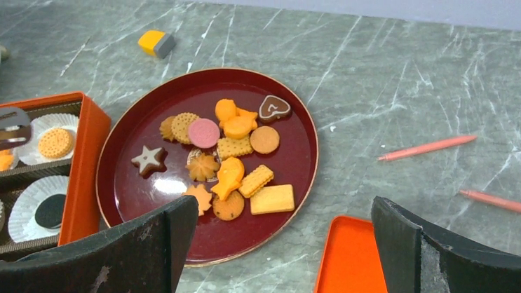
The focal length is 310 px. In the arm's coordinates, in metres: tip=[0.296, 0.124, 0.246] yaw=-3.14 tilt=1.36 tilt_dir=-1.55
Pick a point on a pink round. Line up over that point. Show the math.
Pink round: pixel (202, 131)
Where the gripper would land: (307, 276)
Error right in the picture ≈ -0.146 m
Error up in the picture ≈ 0.192 m
Picture right, in the arm's axes = (cos(yaw), sin(yaw)) = (cos(-3.14), sin(-3.14)) = (-1.000, -0.002)
Picture up, in the arm's axes = (-sin(yaw), cos(yaw)) = (0.002, -1.000)
Move = error right × picture right + error up × picture up = -0.146 × (-1.000, -0.002) + 0.192 × (0.002, -1.000) = (0.146, -0.192) m
New position = tip + move = (0.296, 0.124) + (0.146, -0.192) = (0.442, -0.068) m
Distance to move = √(0.146² + (-0.192)²) = 0.241 m
Lined up to begin with (within 0.02 m)? 0.241 ≥ 0.02, so no
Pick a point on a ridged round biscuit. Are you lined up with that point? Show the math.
Ridged round biscuit: pixel (186, 118)
Where the gripper would land: (307, 276)
Error right in the picture ≈ -0.171 m
Error up in the picture ≈ 0.213 m
Picture right, in the arm's axes = (cos(yaw), sin(yaw)) = (cos(-3.14), sin(-3.14)) = (-1.000, -0.002)
Picture up, in the arm's axes = (-sin(yaw), cos(yaw)) = (0.002, -1.000)
Move = error right × picture right + error up × picture up = -0.171 × (-1.000, -0.002) + 0.213 × (0.002, -1.000) = (0.171, -0.213) m
New position = tip + move = (0.296, 0.124) + (0.171, -0.213) = (0.467, -0.089) m
Distance to move = √(0.171² + (-0.213)²) = 0.273 m
Lined up (within 0.02 m)? 0.273 ≥ 0.02, so no
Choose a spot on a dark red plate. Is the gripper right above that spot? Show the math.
Dark red plate: pixel (130, 194)
Where the gripper would land: (307, 276)
Error right in the picture ≈ -0.241 m
Error up in the picture ≈ 0.105 m
Picture right, in the arm's axes = (cos(yaw), sin(yaw)) = (cos(-3.14), sin(-3.14)) = (-1.000, -0.002)
Picture up, in the arm's axes = (-sin(yaw), cos(yaw)) = (0.002, -1.000)
Move = error right × picture right + error up × picture up = -0.241 × (-1.000, -0.002) + 0.105 × (0.002, -1.000) = (0.241, -0.105) m
New position = tip + move = (0.296, 0.124) + (0.241, -0.105) = (0.537, 0.019) m
Distance to move = √(0.241² + (-0.105)²) = 0.263 m
Lined up (within 0.02 m)? 0.263 ≥ 0.02, so no
